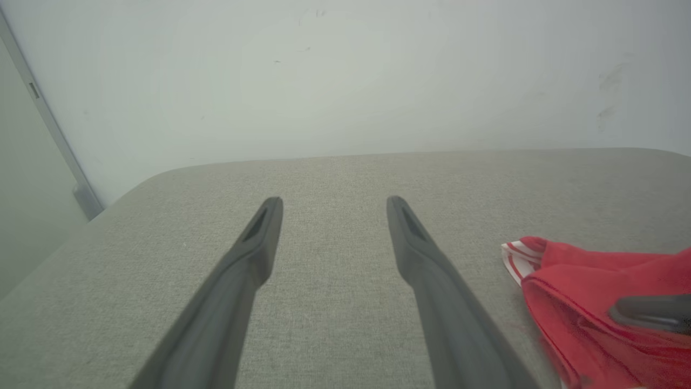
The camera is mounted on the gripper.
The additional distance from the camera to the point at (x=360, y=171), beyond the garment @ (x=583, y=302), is 9.7 inches.
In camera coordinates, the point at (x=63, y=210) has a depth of 27.1 inches.
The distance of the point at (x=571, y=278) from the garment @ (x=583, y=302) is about 1.1 inches.
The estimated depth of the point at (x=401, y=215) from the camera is 3.8 inches.
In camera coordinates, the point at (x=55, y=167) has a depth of 26.7 inches.
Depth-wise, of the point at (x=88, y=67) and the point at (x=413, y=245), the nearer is the point at (x=413, y=245).
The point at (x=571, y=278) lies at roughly 8.3 inches from the camera.
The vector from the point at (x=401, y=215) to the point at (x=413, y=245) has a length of 0.6 inches.
